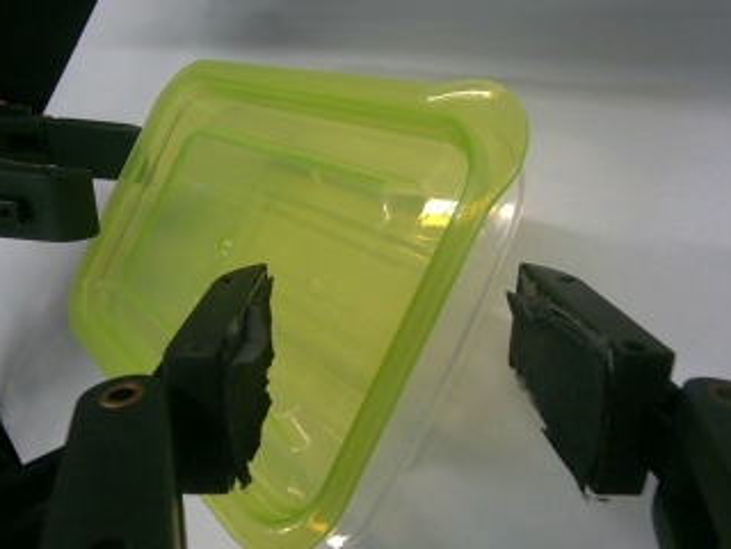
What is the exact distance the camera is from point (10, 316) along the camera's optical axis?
0.33 m

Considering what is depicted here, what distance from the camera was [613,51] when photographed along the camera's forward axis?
0.469ft

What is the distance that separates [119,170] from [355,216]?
0.342 ft

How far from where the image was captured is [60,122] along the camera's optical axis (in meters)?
0.20

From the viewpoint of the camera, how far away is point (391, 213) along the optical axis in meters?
0.17

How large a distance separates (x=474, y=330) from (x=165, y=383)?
0.311ft

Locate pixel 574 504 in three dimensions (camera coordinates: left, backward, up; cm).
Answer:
(-4.9, -11.8, -5.4)

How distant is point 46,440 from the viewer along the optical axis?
0.26m

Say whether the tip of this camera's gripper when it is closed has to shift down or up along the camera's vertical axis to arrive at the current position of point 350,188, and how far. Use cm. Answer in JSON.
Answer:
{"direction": "up", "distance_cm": 4.0}

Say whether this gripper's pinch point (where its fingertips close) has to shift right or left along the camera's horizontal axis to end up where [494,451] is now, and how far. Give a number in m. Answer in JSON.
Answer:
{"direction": "right", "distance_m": 0.028}

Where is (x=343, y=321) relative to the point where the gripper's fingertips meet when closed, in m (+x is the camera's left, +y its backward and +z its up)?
(0.013, -0.057, -0.007)

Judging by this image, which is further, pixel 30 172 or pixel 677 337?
pixel 30 172

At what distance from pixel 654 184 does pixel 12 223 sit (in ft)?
0.59

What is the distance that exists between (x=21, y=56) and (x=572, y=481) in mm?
1158

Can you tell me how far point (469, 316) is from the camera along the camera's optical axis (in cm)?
14.5

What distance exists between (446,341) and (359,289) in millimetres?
37

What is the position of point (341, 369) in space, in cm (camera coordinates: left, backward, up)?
(0.8, -16.4, -3.1)

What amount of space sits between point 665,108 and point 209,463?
13.7cm

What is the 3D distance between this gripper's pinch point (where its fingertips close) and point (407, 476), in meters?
0.06

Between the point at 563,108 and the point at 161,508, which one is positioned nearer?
the point at 161,508

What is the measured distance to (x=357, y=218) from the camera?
0.18 metres

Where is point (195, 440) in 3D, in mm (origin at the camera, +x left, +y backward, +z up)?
(25, -71, -24)

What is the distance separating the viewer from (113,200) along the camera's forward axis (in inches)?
7.37

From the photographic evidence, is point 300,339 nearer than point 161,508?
No

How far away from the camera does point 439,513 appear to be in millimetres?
135

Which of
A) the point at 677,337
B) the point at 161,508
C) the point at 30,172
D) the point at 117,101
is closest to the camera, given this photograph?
the point at 161,508

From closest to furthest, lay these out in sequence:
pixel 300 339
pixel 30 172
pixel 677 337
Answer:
pixel 677 337, pixel 30 172, pixel 300 339
